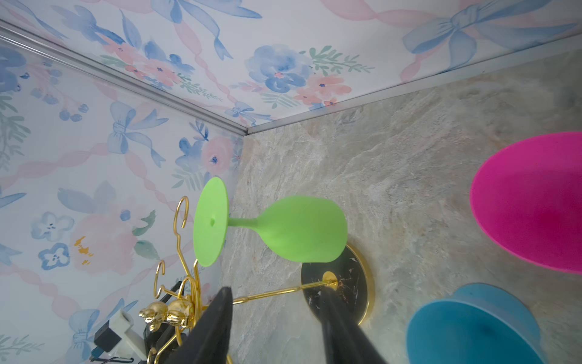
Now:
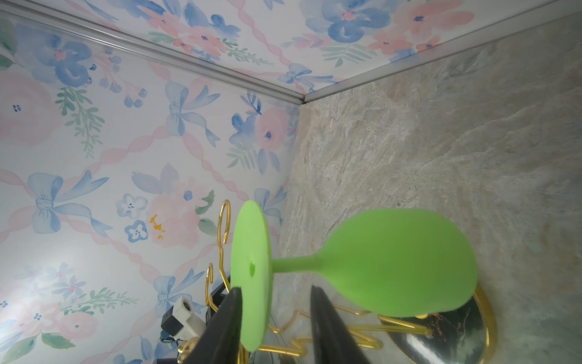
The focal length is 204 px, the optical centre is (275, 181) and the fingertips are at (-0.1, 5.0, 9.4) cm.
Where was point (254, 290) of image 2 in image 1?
[214, 232]
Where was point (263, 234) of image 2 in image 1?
[224, 197]
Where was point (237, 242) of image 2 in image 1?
[200, 211]
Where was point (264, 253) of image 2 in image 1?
[223, 210]
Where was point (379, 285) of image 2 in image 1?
[291, 234]
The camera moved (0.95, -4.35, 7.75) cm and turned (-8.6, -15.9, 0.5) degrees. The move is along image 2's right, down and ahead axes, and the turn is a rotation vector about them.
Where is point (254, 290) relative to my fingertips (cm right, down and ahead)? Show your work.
Same point in image 1: (214, 232)
Lens distortion: small
With the camera's turn undone = (214, 232) rotated by (8.6, 15.9, -0.5) degrees = (273, 199)
Parallax in y = 199 - 290 = -91 px
Pixels from centre = 199 - 181 = 18 px
Depth = (focal length * move down - pixels from centre * move ahead) / parallax = (204 * (-4.35) - 18 * 7.75) / (-91) = (-887.4 - 139.5) / (-91) = -1026.9 / (-91) = 11.3 cm
Right of the camera ~ -1.1 cm
Down from the camera ~ 5.6 cm
From the fingertips = (right, down, depth) - fingertips = (-1.1, 5.6, 11.3) - (-0.1, 5.0, 9.4) = (-1.0, 0.6, 1.9) cm
Would the fingertips close on that exact spot? maybe
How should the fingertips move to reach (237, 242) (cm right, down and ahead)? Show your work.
Same point in image 1: (200, 211)
Lens distortion: small
With the camera's turn undone = (200, 211) rotated by (8.6, 15.9, -0.5) degrees = (260, 180)
Parallax in y = 180 - 242 = -62 px
Pixels from centre = 180 - 181 = -1 px
Depth = (focal length * move down - pixels from centre * move ahead) / parallax = (204 * (-4.35) - (-1) * 7.75) / (-62) = (-887.4 - (-7.75)) / (-62) = -879.65 / (-62) = 14.2 cm
Right of the camera ~ -2.6 cm
Down from the camera ~ 3.9 cm
From the fingertips = (right, down, depth) - fingertips = (-2.6, 3.9, 14.2) - (-0.1, 5.0, 9.4) = (-2.5, -1.1, 4.8) cm
Would the fingertips close on that exact spot? no
